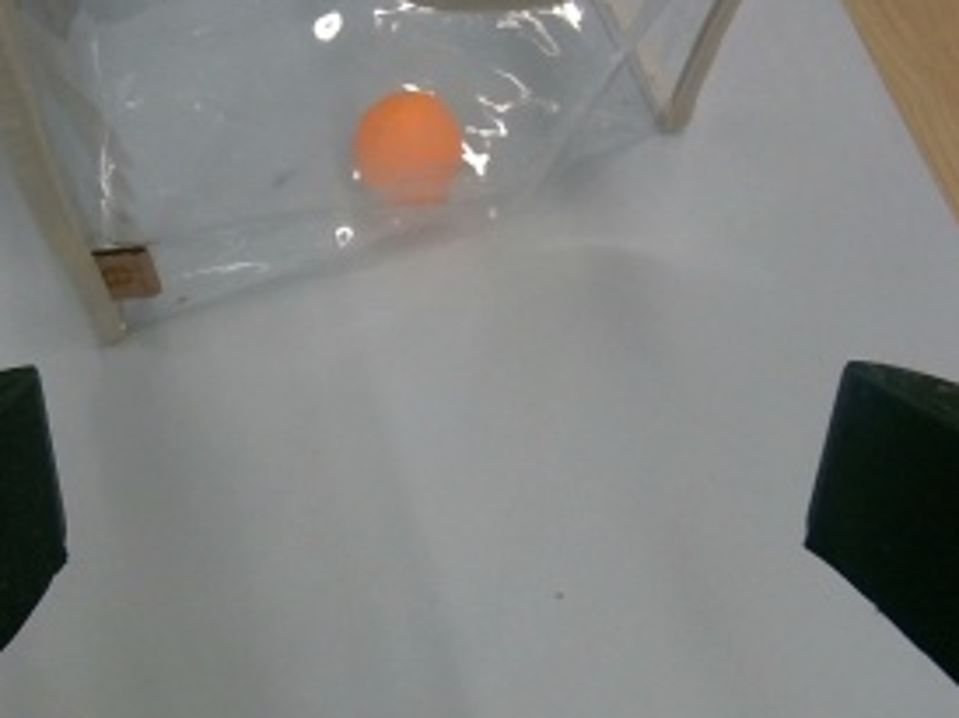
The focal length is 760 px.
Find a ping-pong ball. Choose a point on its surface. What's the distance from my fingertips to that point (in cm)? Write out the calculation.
Where the fingertips would meet: at (439, 464), depth: about 11.2 cm
Ping-pong ball: at (411, 134), depth: about 30.5 cm
Forward = object depth - fingertip depth = 30.5 - 11.2 = 19.3 cm
Right of the fingertips: about 0.4 cm
Down from the fingertips: about -11.8 cm
Straight-line distance = sqrt(forward^2 + right^2 + down^2) = sqrt(19.3^2 + 0.4^2 + (-11.8)^2) = 22.6 cm
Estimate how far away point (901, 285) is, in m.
0.29
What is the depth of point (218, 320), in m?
0.29
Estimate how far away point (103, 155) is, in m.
0.31
